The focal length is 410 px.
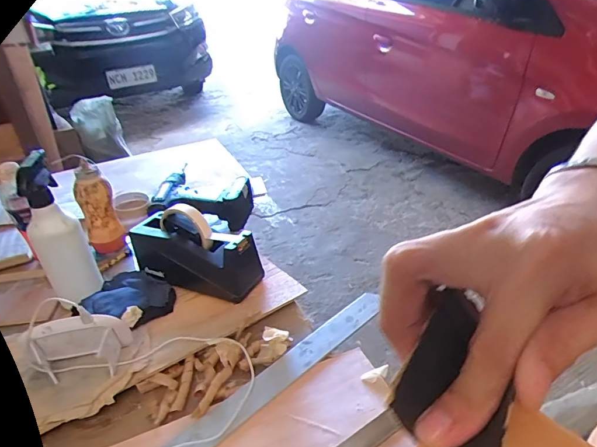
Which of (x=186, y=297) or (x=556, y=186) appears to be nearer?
(x=556, y=186)

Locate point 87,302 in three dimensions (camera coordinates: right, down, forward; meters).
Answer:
(-0.318, 0.119, 0.621)

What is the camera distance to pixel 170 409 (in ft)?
1.592

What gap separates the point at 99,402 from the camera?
1.560ft

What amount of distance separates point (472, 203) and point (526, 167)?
1.043ft

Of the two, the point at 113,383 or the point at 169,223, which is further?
the point at 169,223

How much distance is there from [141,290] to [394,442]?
1.402 ft

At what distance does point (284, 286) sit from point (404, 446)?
28.4 cm

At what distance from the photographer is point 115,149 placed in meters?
2.091

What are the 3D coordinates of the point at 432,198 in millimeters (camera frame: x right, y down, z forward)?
(744, -141, 2283)

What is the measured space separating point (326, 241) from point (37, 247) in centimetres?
151.9

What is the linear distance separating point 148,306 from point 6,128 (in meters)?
1.384

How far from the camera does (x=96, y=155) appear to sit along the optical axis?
2045 millimetres

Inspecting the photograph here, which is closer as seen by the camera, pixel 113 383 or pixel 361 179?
pixel 113 383

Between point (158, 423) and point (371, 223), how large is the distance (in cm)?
175.1

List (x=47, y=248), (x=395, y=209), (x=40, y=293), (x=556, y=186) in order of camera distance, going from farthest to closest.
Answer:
1. (x=395, y=209)
2. (x=40, y=293)
3. (x=47, y=248)
4. (x=556, y=186)

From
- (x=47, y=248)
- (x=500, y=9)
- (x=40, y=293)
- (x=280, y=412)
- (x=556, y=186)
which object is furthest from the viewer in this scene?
(x=500, y=9)

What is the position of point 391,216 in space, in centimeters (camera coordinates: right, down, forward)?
(49.3, -3.9, 219.3)

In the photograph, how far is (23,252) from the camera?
75.8 centimetres

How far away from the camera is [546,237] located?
16.3 centimetres

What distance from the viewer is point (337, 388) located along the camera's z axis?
1.642 feet

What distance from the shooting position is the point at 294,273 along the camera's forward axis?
184.8cm

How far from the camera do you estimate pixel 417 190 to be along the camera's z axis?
2.392 m
